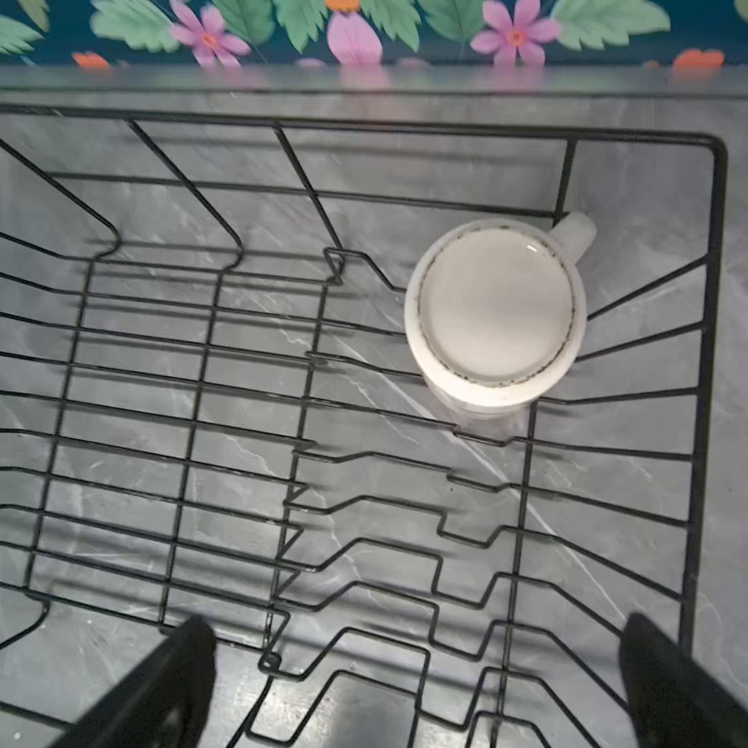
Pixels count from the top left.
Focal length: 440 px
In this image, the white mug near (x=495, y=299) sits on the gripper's right.
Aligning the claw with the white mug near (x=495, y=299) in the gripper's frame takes 39 millimetres right and 32 millimetres up.
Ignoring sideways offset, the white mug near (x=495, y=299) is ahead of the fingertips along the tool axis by 129 millimetres.
